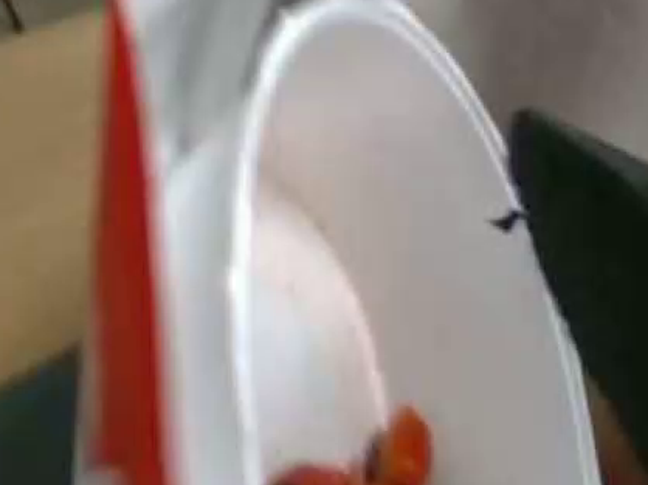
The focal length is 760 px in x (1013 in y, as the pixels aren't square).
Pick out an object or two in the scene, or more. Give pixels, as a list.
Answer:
- bowl (405, 327)

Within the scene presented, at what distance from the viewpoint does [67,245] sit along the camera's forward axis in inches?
20.07

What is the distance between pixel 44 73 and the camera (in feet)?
1.989

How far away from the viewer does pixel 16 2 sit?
1.997m

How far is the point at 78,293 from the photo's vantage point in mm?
490
